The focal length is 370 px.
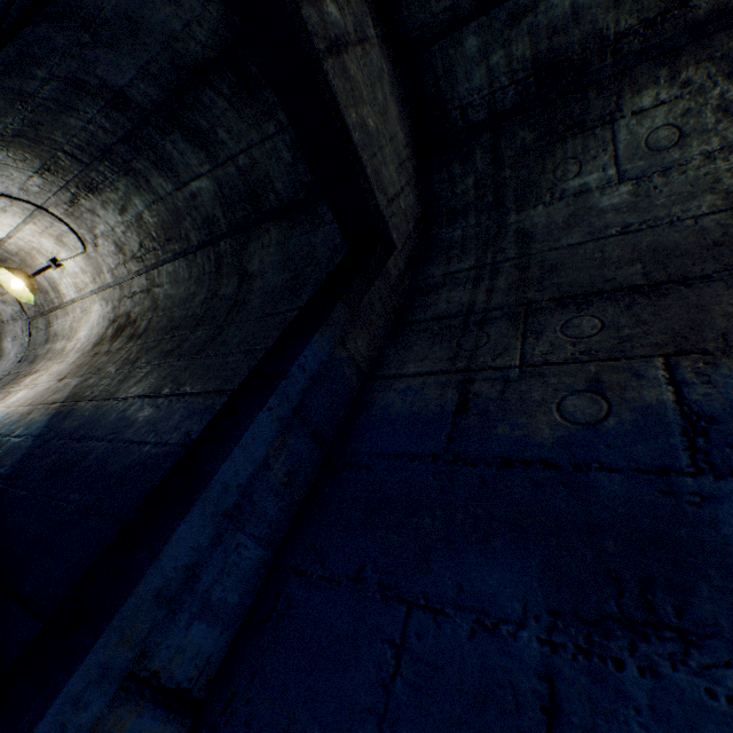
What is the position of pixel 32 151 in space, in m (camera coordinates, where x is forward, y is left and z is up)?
(2.74, 2.49, 1.60)

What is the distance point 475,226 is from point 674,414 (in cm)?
129

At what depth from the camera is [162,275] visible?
11.3 ft

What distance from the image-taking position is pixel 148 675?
2.20 feet

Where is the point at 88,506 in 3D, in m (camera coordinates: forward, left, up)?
(1.52, 1.15, -0.58)

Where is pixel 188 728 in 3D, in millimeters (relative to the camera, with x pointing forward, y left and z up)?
(721, 350, -713)

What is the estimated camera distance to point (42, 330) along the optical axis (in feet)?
16.5

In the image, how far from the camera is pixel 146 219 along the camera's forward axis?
3266 mm

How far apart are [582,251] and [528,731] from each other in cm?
141

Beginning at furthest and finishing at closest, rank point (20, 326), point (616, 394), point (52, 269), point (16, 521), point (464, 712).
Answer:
1. point (20, 326)
2. point (52, 269)
3. point (16, 521)
4. point (616, 394)
5. point (464, 712)

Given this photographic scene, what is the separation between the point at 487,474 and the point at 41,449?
8.88 feet

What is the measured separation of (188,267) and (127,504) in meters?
2.38

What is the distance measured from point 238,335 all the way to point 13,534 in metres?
1.39

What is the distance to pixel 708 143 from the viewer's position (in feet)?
4.49

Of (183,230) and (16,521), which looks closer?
(16,521)

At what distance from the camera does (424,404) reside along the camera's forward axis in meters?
1.13

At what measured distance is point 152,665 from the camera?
26.7 inches

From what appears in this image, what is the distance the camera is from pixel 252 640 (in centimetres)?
80

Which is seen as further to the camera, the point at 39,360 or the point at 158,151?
the point at 39,360

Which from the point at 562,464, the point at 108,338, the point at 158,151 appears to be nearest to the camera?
the point at 562,464

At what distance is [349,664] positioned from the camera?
2.25 feet

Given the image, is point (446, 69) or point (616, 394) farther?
point (446, 69)

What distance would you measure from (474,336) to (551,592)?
82cm
